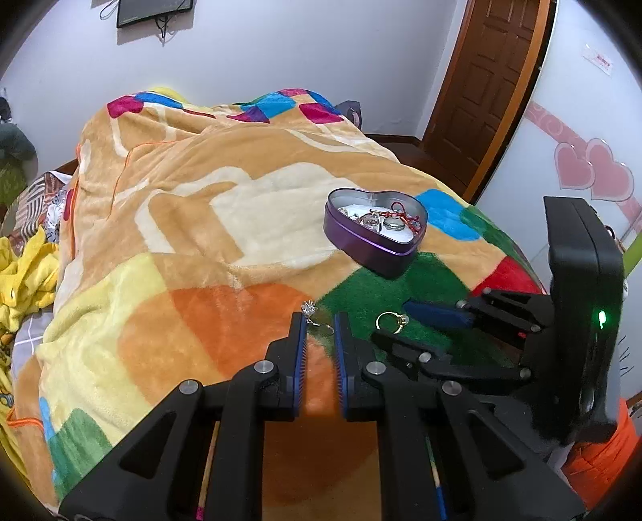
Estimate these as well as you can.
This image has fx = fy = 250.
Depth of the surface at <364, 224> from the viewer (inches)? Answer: 8.8 in.
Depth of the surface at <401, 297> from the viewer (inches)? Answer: 7.6 in.
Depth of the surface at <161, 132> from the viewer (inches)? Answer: 15.3 in.
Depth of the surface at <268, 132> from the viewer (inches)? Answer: 12.7 in.
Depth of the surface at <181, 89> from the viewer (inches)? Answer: 36.8 in.
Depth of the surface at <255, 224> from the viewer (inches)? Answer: 9.0 in.
